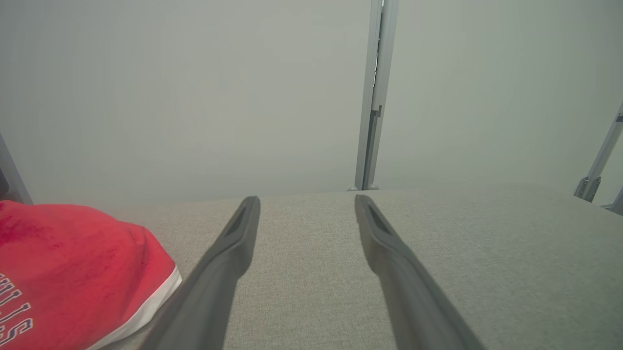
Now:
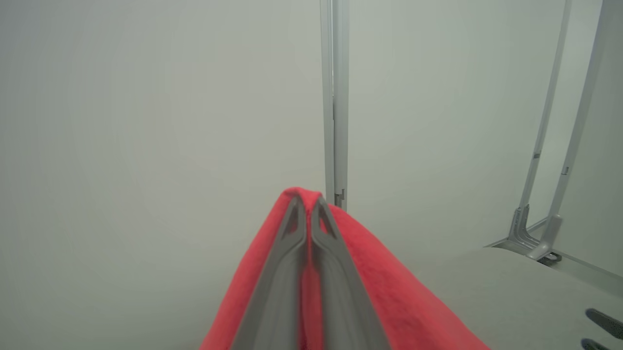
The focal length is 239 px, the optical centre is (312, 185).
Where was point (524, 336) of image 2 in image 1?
[534, 232]
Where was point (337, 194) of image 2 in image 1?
[373, 110]
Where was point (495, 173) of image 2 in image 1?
[562, 127]
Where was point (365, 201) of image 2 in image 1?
[403, 127]
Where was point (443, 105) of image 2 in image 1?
[507, 33]
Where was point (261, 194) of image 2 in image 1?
[301, 95]
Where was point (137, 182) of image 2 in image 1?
[202, 61]
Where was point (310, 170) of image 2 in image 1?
[350, 80]
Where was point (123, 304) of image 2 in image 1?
[181, 167]
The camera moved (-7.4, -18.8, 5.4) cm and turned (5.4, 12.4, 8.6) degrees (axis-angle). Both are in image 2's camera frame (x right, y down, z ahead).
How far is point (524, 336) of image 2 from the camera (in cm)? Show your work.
Match in image 1: (534, 232)
Lens distortion: too large to triangulate
Depth by eye ≈ 37.7 cm
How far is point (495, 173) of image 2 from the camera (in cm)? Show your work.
Match in image 1: (562, 127)
Lens distortion: too large to triangulate
Depth by eye ≈ 93.0 cm
